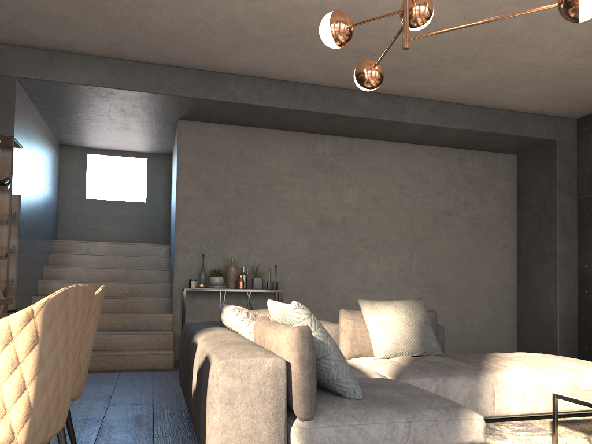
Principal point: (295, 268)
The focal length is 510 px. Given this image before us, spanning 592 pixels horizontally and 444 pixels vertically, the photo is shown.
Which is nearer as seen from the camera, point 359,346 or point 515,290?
point 359,346

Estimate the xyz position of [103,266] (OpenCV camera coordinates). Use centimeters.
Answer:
(-249, -3, 662)

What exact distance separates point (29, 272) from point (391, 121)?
4304 mm

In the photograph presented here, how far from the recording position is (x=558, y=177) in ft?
21.0

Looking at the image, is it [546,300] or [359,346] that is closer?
[359,346]

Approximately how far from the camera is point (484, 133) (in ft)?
20.3

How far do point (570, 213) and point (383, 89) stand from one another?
2.91 metres

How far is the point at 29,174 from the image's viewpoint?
5.34 m

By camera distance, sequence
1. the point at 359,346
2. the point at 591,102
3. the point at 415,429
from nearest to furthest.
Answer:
the point at 415,429, the point at 359,346, the point at 591,102

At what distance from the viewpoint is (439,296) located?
6.71 metres

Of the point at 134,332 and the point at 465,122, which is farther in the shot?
the point at 465,122

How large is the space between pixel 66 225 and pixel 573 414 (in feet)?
21.0

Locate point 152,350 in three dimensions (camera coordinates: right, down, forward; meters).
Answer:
(-1.51, 0.86, 5.38)

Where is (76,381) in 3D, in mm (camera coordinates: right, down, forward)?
(-835, 428, 1943)

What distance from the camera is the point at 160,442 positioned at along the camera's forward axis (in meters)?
2.73

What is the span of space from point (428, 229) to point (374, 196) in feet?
2.83

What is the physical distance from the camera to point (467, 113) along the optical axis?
606cm

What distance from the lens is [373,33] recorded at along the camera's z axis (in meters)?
4.42

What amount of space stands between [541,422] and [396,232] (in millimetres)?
3653

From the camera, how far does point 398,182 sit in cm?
661

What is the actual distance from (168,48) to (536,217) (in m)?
4.97

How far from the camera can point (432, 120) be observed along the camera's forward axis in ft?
19.4

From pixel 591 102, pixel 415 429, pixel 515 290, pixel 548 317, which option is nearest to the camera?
pixel 415 429
